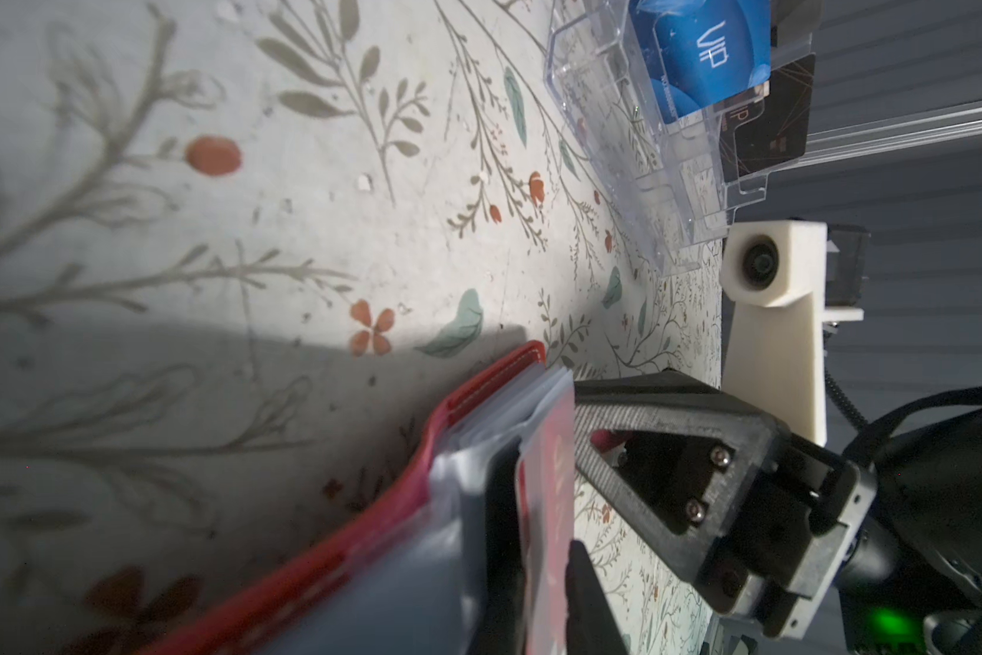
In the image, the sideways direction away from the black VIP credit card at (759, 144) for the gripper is left.
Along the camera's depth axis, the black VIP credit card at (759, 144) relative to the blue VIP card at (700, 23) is farther.
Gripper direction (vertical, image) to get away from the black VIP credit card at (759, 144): down.
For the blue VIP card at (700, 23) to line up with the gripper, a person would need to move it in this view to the left.
